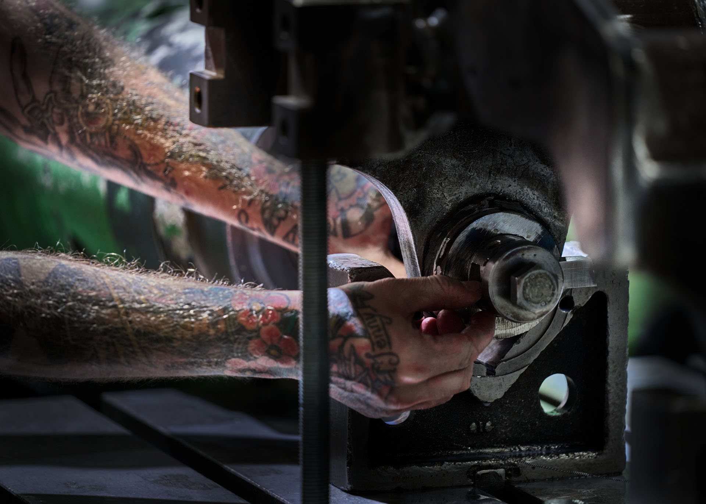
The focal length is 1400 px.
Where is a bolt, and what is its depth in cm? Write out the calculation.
Location: (534, 289)
Edge pixels: (510, 283), (557, 296)
Size in pixels = sqrt((557 - 510)^2 + (296 - 283)^2) = 49 px
Real size: about 3.9 cm
Distance from the camera = focal length * real size / size in pixels = 1400 * 3.9 / 49 = 111.4 cm
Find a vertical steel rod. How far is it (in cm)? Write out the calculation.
Location: (313, 335)
Edge pixels: (313, 163), (313, 502)
Size in pixels = 502 - 163 = 339 px
Real size: about 24.4 cm
Distance from the camera = focal length * real size / size in pixels = 1400 * 24.4 / 339 = 100.8 cm
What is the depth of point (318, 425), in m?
1.016
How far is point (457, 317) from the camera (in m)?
1.189
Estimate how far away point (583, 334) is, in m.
1.295
